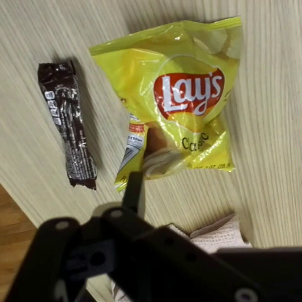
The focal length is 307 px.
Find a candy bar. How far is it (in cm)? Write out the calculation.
Location: (68, 125)
Edge pixels: (55, 61), (78, 185)
Apparent span = √((78 − 55)² + (185 − 61)²) = 126 px
Actual span ≈ 13.0 cm
Depth = focal length × actual span ÷ apparent span = 307 × 13.0 ÷ 126 = 31.7 cm
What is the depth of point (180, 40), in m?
0.25
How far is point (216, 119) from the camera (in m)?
0.27
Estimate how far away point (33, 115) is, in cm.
32.0
